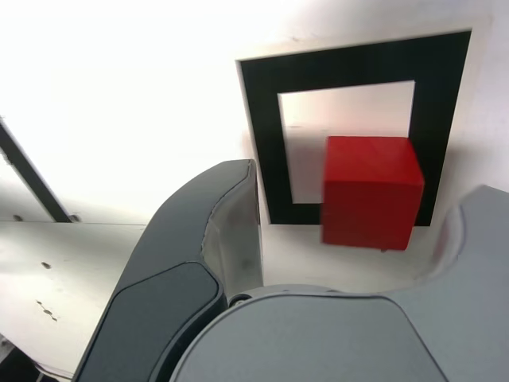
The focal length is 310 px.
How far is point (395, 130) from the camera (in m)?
0.152
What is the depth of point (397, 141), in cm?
15.1
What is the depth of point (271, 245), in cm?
22.4
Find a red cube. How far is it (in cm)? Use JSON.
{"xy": [369, 195], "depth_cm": 13.1}
